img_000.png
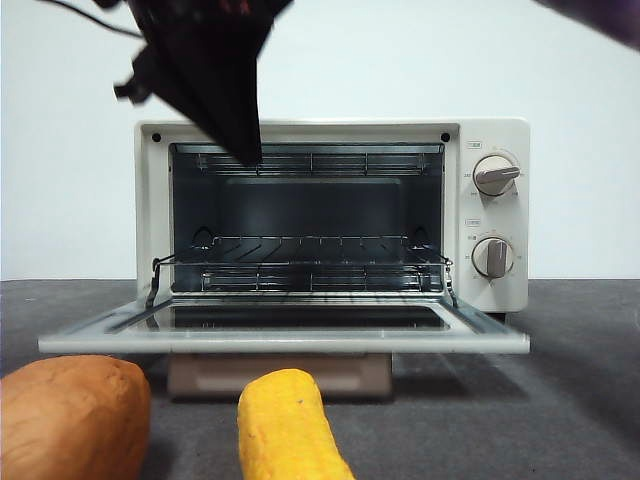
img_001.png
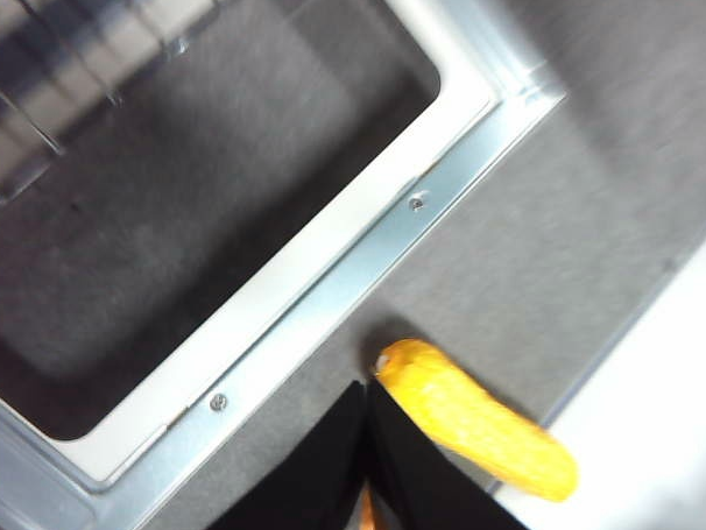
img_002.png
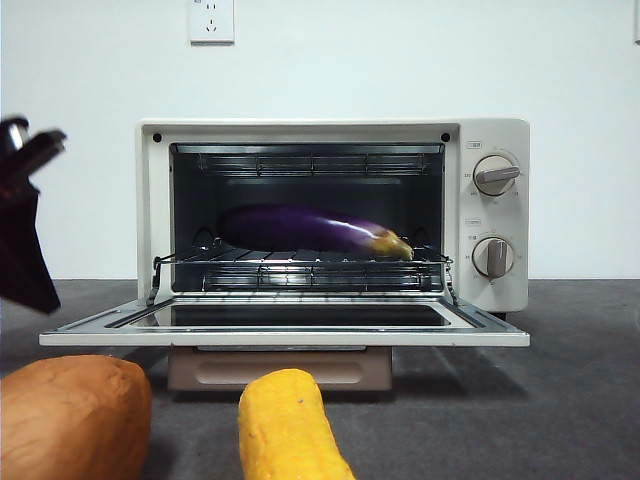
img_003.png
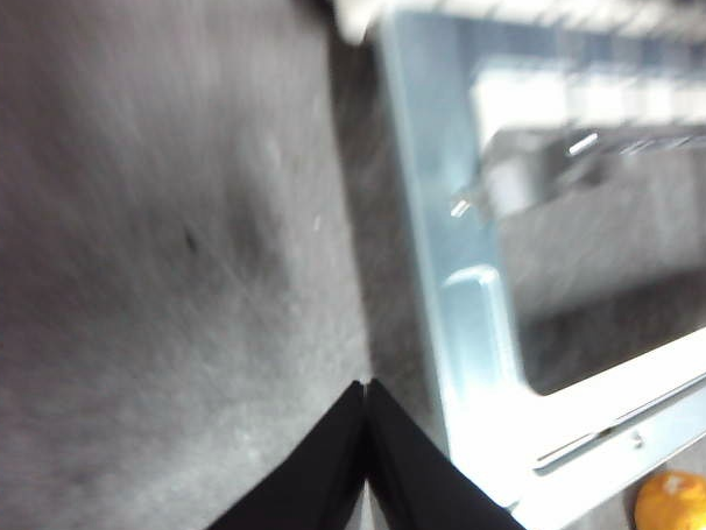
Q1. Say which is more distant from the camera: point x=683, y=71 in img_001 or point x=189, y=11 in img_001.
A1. Point x=683, y=71 in img_001

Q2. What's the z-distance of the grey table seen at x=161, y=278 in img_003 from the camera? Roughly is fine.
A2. 15 cm

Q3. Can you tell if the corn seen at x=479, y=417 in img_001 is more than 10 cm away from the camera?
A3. Yes

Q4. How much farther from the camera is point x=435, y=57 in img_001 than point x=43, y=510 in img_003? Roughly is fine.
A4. 14 cm

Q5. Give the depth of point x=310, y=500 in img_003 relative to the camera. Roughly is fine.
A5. 8 cm

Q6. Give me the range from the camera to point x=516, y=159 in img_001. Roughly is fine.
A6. 29 cm

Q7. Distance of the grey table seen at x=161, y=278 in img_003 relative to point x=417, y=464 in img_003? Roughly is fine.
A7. 10 cm

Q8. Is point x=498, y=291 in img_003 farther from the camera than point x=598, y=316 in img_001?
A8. No

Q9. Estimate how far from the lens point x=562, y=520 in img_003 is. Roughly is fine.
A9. 16 cm

